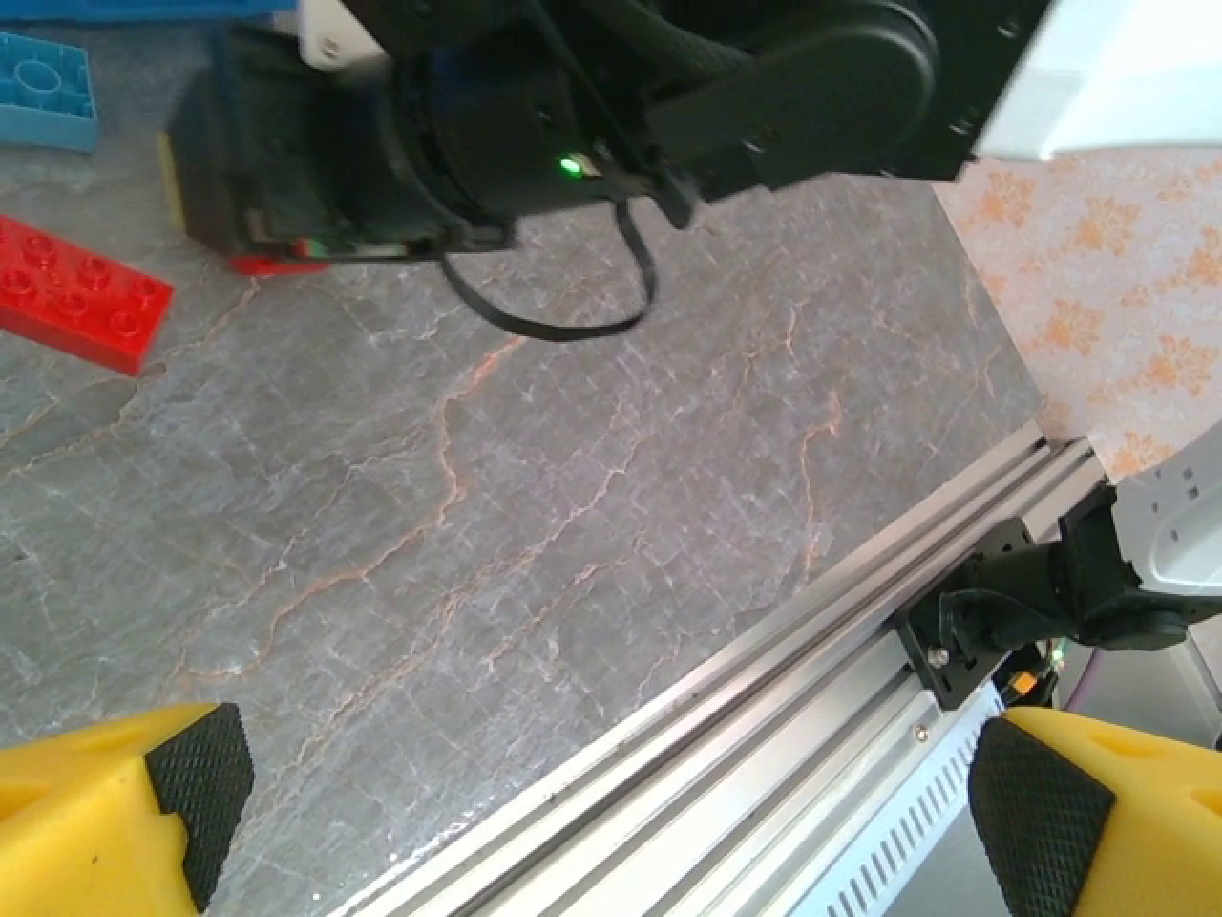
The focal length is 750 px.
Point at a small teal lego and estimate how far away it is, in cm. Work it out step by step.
Location: (48, 109)
Edges: (49, 42), (49, 146)
Size in pixels = 146 - 42 = 104 px
Real size ≈ 3.7 cm
Depth = focal length × real size / size in pixels = 750 × 3.7 / 104 = 26.7 cm
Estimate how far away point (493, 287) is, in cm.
38.2
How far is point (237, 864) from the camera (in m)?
0.245
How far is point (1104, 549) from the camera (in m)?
0.425
